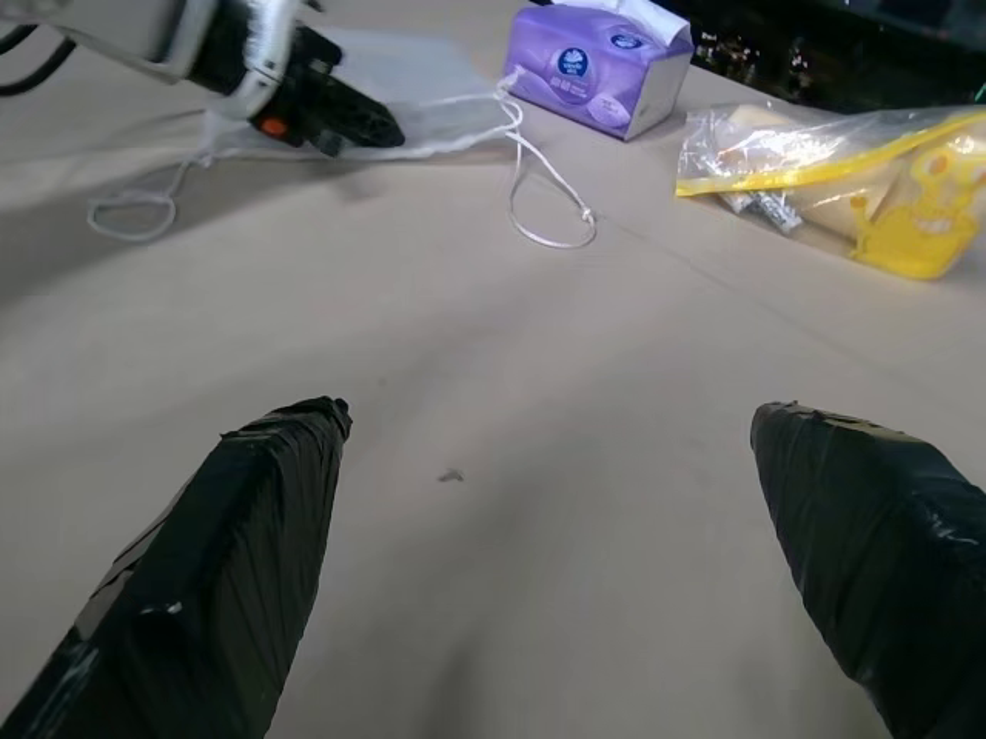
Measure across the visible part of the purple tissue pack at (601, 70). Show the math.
Actual size ≈ 14.0 cm
Endpoints: (510, 37), (676, 97)
Size in the image = √((676 − 510)² + (97 − 37)²) = 177 px
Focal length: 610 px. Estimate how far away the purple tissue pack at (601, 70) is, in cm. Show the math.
Depth = focal length × actual size ÷ size in the image = 610 × 14.0 ÷ 177 = 48.2 cm
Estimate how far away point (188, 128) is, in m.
0.370
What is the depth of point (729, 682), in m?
0.171
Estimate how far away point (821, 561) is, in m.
0.081
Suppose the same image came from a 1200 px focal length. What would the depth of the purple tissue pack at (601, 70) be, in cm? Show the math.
Depth = focal length × actual size ÷ size in the image = 1200 × 14.0 ÷ 177 = 94.9 cm
